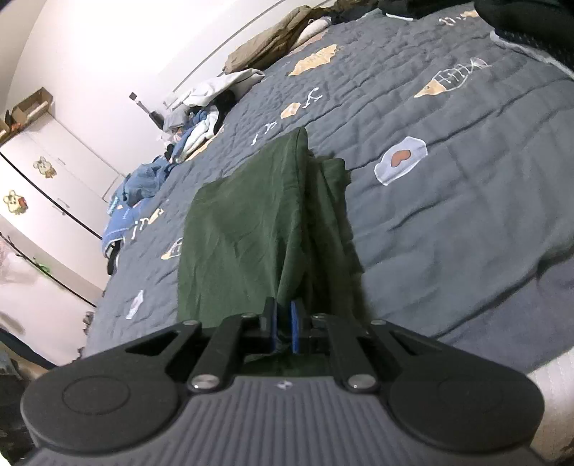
[request] Does the camera see the spot at pixel (476,143) at a greater distance than the green garment at (244,233)?
[reply] Nope.
[request] From this vantage point, how far off is the spot at pixel (150,343) (cm)? Just the number.
[reply] 7.0
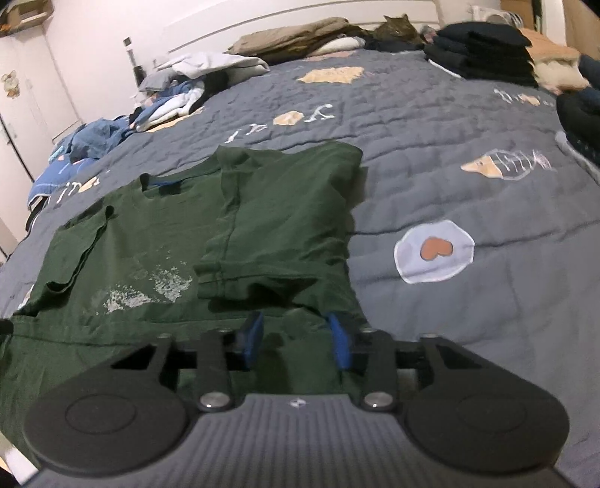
[request] Does the camera see the dark green T-shirt at (157,240) at a greater distance than the cat at (399,26)?
[reply] Nope.
[request] From this vantage point, how far off is the spot at pixel (376,80) (cm)? Just the number.
[reply] 57.8
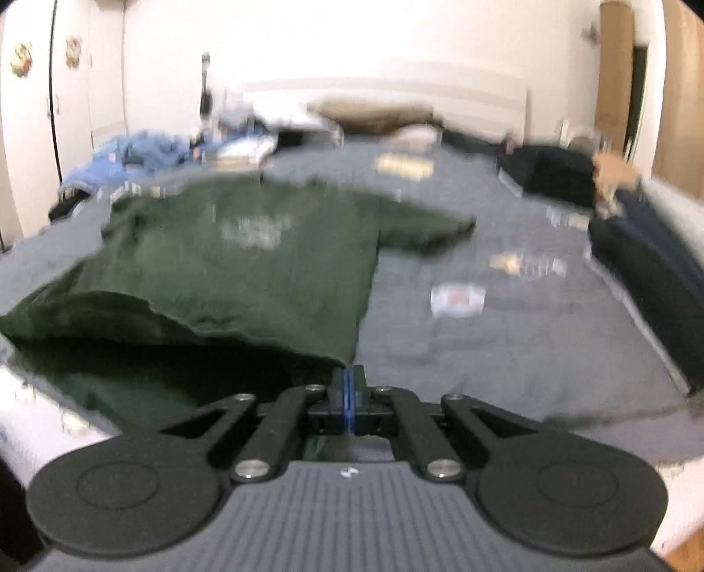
[request] Does the camera see the shirt at (247,260) at a greater distance than the bed at (505,343)?
[reply] Yep.
[request] From this vantage point, how far off is the spot at pixel (420,390) (cm)? Just the number.
[reply] 26.9
